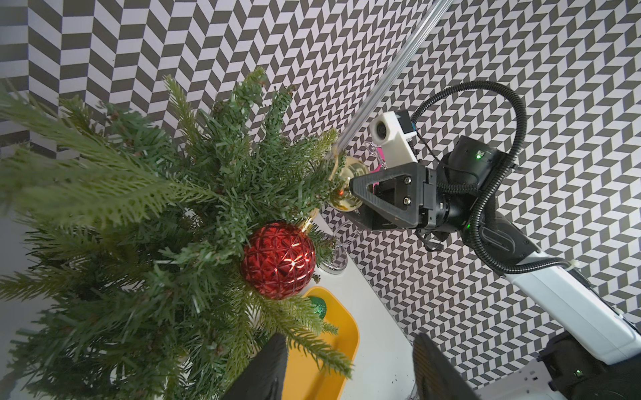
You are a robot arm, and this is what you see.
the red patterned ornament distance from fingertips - 6.8 cm.
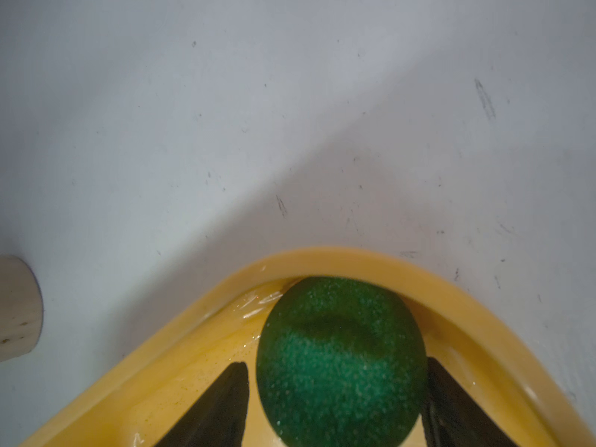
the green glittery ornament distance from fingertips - 3.3 cm.
